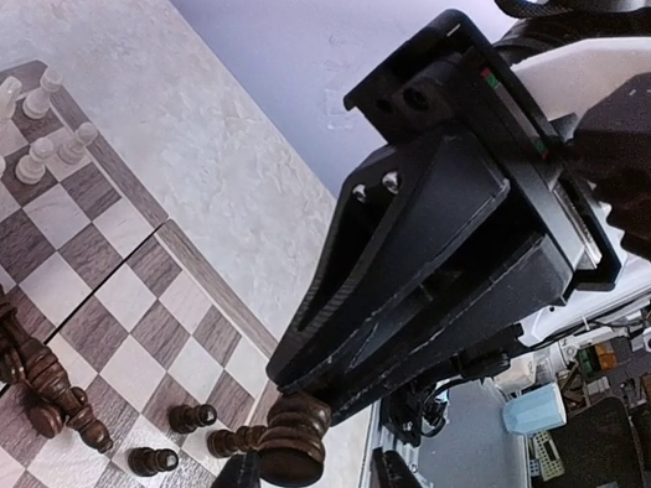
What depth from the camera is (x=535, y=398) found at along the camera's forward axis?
0.707 meters

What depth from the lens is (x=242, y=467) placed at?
0.083 metres

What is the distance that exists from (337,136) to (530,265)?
511mm

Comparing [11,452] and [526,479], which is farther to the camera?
[526,479]

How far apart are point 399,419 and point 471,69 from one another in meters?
0.396

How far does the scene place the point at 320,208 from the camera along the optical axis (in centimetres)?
51.2

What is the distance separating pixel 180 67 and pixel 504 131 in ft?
1.260

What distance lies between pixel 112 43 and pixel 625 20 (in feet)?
1.236

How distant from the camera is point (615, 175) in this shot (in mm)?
70

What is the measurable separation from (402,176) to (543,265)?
0.147 ft

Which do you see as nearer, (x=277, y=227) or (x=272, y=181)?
(x=277, y=227)

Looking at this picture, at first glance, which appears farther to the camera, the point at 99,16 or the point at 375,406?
the point at 375,406

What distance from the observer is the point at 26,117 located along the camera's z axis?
0.675 feet

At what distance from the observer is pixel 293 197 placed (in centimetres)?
47.0

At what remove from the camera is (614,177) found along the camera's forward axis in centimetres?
7.1

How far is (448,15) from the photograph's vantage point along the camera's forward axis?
0.343 ft

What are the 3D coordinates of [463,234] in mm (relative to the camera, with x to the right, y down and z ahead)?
(34, -2, 104)

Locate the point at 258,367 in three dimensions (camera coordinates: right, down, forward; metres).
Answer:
(-0.044, 0.082, 0.281)

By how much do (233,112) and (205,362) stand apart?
0.292m

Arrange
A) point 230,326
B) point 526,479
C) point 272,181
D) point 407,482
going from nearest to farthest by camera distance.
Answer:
1. point 407,482
2. point 230,326
3. point 272,181
4. point 526,479

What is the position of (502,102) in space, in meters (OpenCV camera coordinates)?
(0.046, -0.037, 0.104)

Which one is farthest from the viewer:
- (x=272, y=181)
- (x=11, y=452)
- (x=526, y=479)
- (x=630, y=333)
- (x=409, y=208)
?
(x=526, y=479)

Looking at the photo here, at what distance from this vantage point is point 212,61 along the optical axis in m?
0.458
